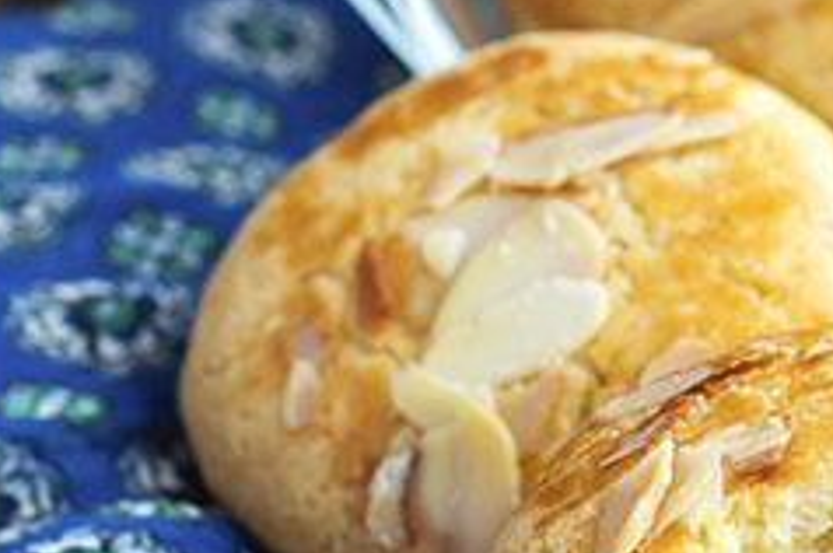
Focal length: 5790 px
> Roughly how long would you say the sliced almond near (607,145) is?
2.2 cm
